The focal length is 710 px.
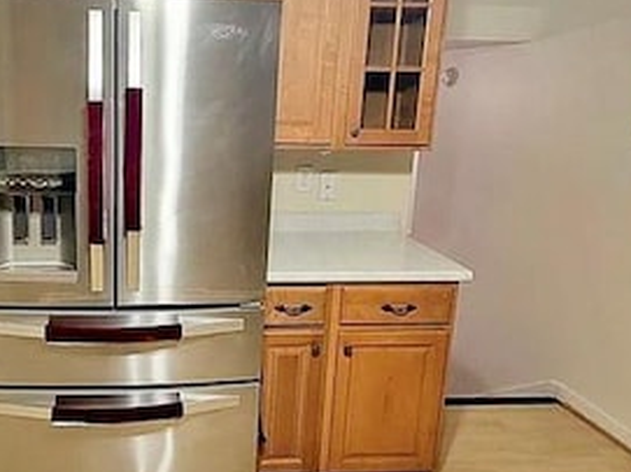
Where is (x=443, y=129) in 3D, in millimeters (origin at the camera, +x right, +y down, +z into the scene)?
(757, -661, 4642)

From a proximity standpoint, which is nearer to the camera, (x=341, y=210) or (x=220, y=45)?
(x=220, y=45)

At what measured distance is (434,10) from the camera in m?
2.48

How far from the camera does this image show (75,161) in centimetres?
174

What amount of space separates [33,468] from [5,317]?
455 mm

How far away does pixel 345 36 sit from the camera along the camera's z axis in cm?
244

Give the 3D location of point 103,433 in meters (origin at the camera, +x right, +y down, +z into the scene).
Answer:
(-0.60, 0.56, 1.91)

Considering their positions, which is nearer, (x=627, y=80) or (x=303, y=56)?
(x=303, y=56)

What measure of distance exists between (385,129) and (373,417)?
3.27 feet

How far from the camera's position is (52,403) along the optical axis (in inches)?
73.8

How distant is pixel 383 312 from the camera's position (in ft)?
7.82

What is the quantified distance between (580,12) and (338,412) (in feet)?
6.70

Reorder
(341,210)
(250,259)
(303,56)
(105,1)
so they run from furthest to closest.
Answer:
(341,210)
(303,56)
(250,259)
(105,1)

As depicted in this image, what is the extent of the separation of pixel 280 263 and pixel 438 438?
85cm

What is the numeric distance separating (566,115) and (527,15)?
48cm

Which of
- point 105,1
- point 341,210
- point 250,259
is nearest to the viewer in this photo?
point 105,1

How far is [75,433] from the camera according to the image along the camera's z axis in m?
1.89

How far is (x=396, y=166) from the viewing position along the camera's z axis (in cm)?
290

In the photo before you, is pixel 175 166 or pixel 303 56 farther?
pixel 303 56

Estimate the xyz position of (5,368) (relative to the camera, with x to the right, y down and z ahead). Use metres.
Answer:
(-0.86, 0.37, 1.84)

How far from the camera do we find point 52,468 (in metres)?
1.91

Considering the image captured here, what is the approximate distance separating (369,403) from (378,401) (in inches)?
1.3

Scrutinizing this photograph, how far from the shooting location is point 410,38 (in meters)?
2.52
